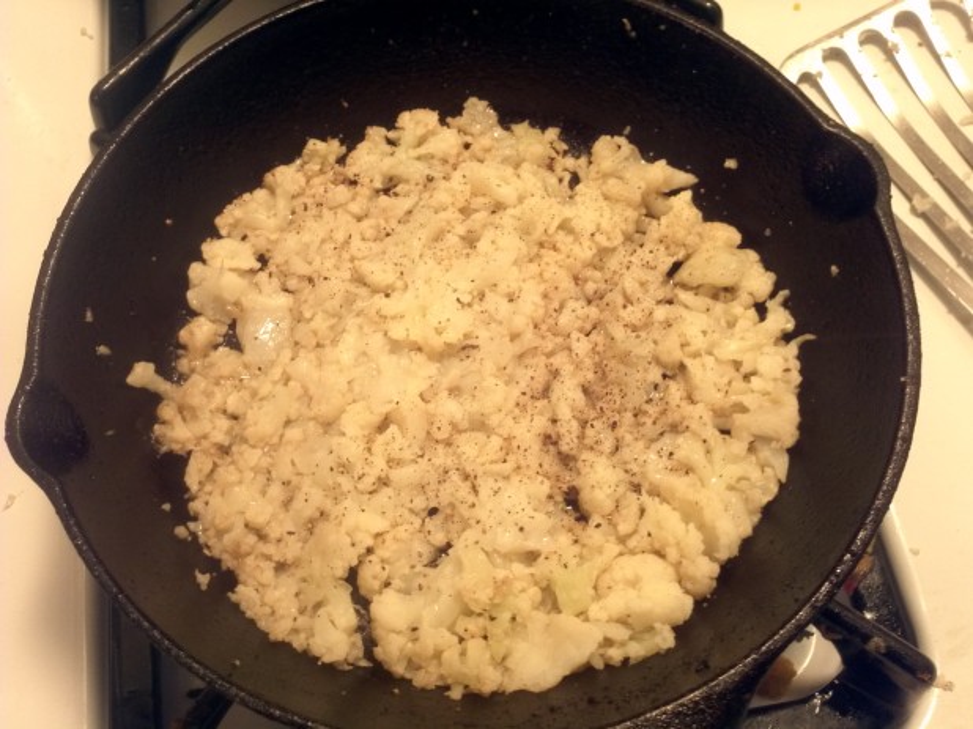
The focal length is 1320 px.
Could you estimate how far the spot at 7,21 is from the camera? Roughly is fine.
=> About 42 centimeters
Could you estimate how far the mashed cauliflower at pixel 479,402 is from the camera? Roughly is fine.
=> About 39 centimeters
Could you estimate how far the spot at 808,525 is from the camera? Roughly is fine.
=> About 38 centimeters
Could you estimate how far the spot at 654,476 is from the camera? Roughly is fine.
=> About 39 centimeters
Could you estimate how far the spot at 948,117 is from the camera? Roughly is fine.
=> About 42 centimeters
